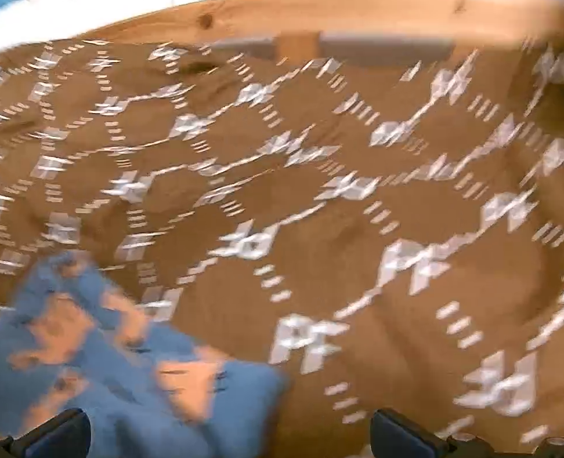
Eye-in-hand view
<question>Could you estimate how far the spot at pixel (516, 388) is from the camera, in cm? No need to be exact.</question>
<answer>Estimated at 16 centimeters.</answer>
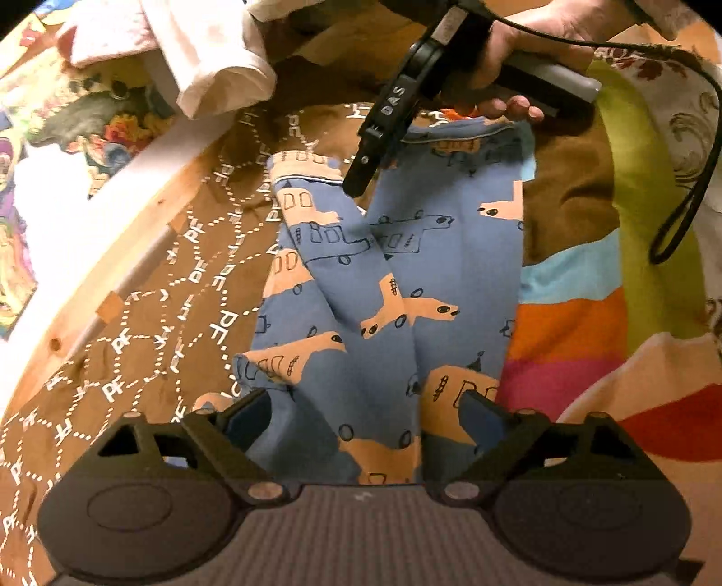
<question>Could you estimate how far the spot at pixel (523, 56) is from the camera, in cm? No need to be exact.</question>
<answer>Estimated at 16 centimeters.</answer>
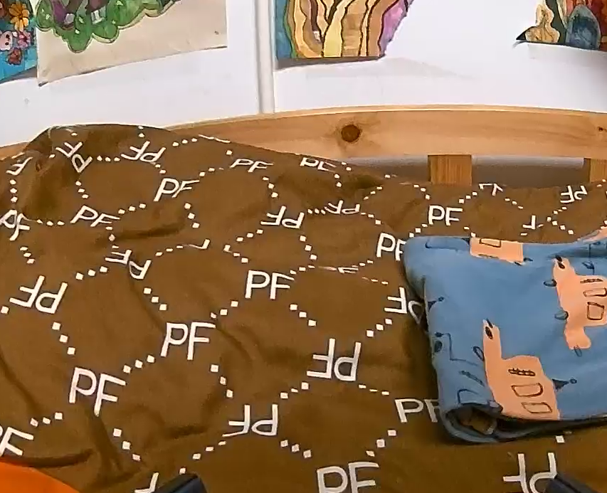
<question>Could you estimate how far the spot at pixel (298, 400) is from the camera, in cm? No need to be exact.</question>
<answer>Estimated at 32 centimeters.</answer>
